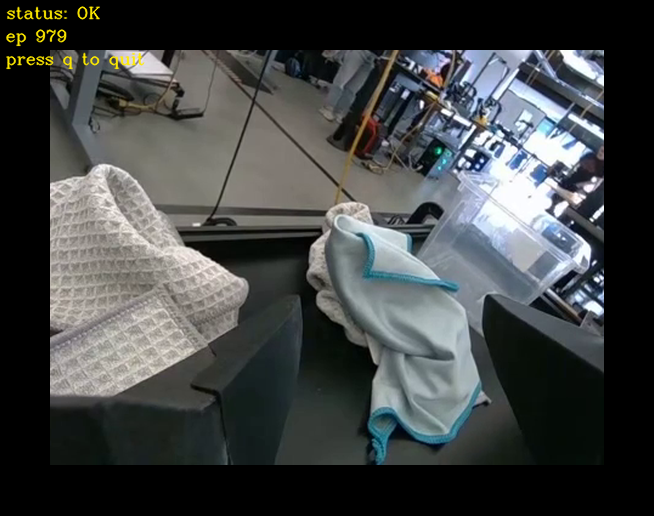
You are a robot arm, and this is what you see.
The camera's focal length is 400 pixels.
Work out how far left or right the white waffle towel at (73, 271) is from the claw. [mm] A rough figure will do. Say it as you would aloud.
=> left one hundred seventy millimetres
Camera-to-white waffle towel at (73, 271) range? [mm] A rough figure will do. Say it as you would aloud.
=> two hundred twenty-one millimetres
